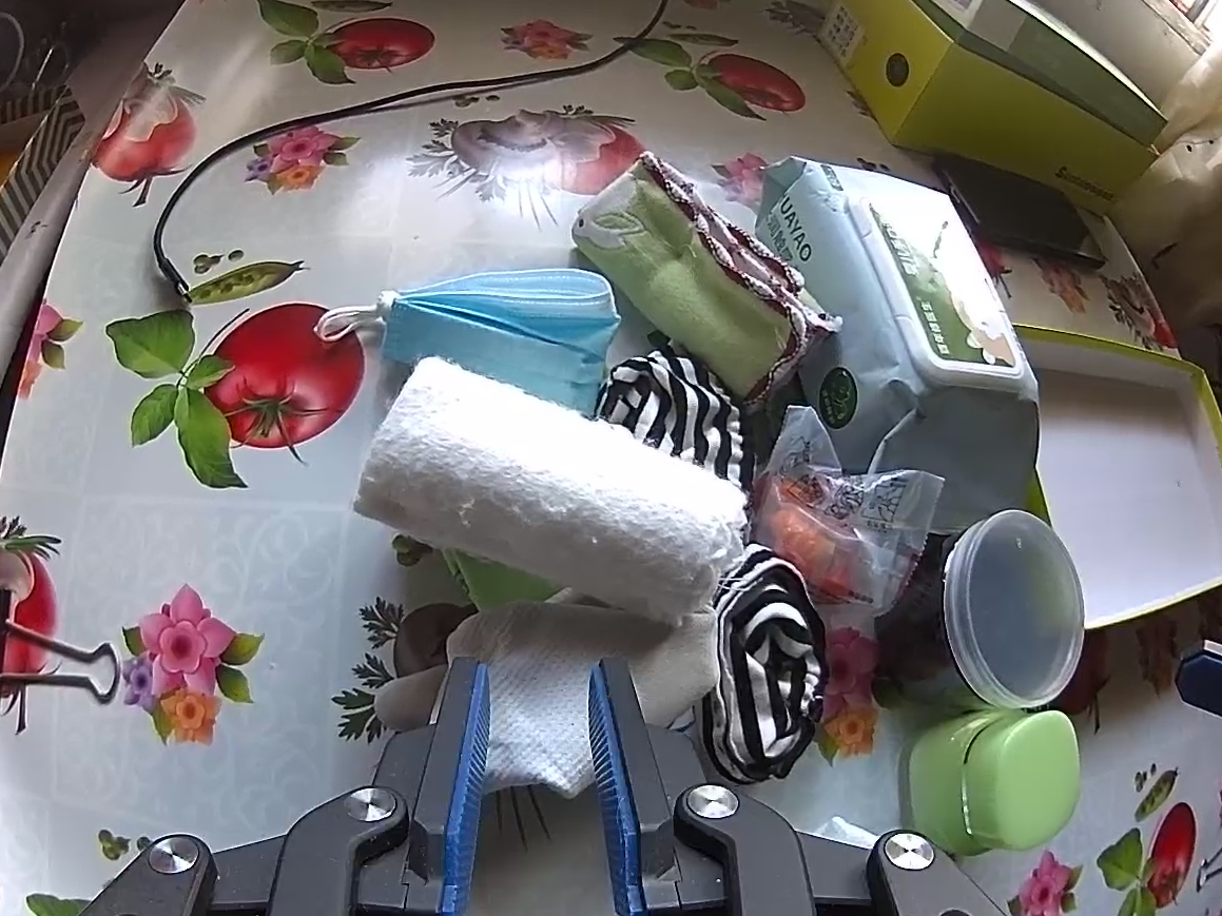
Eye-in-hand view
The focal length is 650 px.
Prompt: How do I get the blue face mask at x=527, y=328 to the location of the white towel at x=474, y=466? Answer in camera directions: left/right, up/down, forward/back. Report lengths in m.
Response: 0.013 left, 0.055 down and 0.060 back

Prompt: Given a 0.03 metres finger opening, is the white towel at x=474, y=466 narrow enough? Yes or no?
Response: No.

